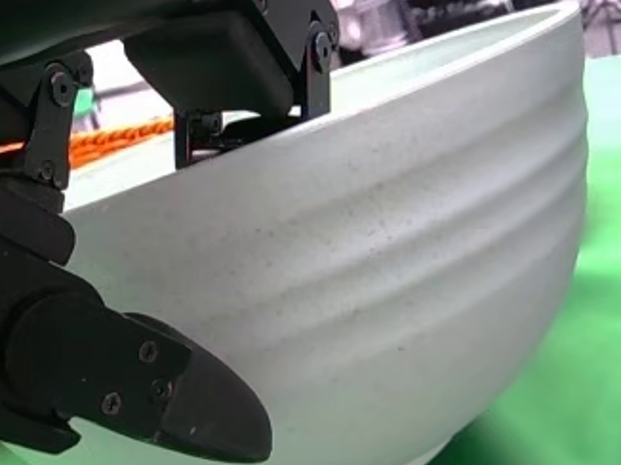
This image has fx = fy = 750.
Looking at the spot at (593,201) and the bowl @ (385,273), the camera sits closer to the bowl @ (385,273).
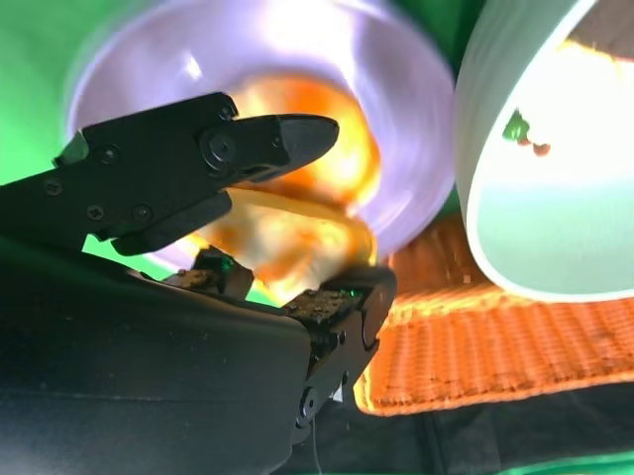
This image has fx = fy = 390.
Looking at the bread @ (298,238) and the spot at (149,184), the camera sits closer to the spot at (149,184).
